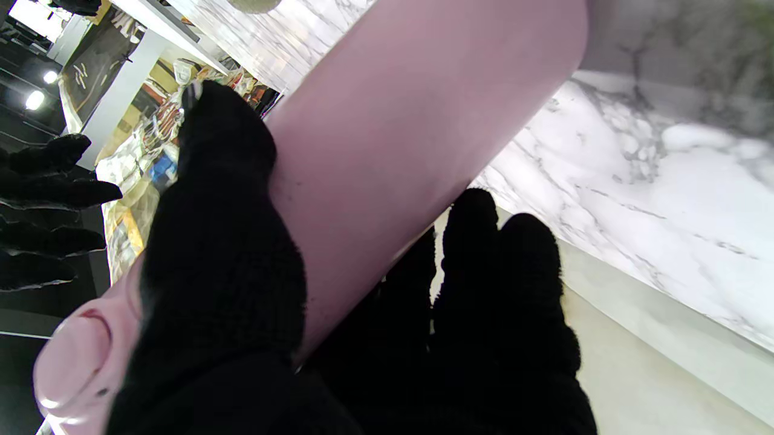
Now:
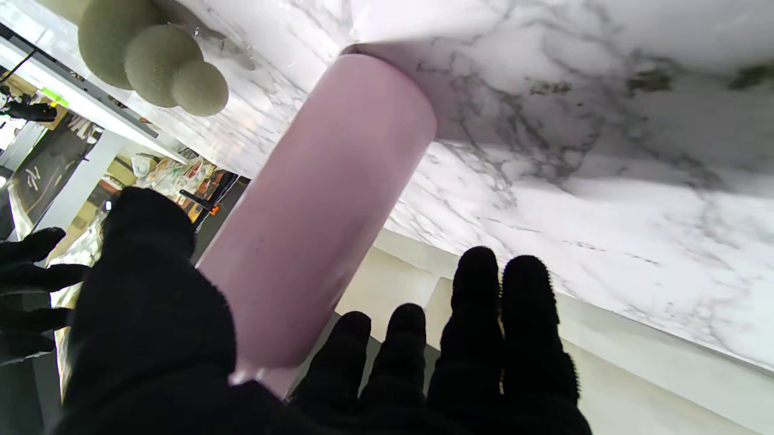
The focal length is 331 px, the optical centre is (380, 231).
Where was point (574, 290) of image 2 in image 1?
[664, 284]
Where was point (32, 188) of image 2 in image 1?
[80, 86]
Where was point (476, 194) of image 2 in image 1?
[594, 158]
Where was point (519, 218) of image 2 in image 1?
[643, 197]
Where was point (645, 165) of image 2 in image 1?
out of view
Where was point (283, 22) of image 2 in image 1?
out of view
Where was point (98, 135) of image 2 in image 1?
[140, 34]
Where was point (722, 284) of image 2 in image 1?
out of view
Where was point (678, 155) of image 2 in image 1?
out of view
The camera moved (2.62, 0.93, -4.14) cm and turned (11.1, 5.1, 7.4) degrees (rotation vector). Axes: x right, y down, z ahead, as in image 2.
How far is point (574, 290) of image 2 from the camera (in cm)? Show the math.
Same point in image 1: (664, 284)
Lens distortion: small
With the camera's turn undone = (664, 284) rotated by (-11.1, -5.1, -7.4) degrees = (634, 311)
Parallax in x = 634 − 574 = 60 px
Pixels from centre = 634 − 380 = 254 px
Depth = (focal length × move right − pixels from centre × move ahead) / parallax = (331 × 2.62 − 254 × (-4.14)) / 60 = (867.22 − (-1051.56)) / 60 = 1918.78 / 60 = 32.0 cm
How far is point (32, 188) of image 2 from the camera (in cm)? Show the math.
Same point in image 1: (80, 86)
Lens distortion: small
With the camera's turn undone = (80, 86) rotated by (-11.1, -5.1, -7.4) degrees = (27, 190)
Parallax in x = 27 − 32 = -5 px, too small to triangulate
Estimated depth ≈ 247.8 cm
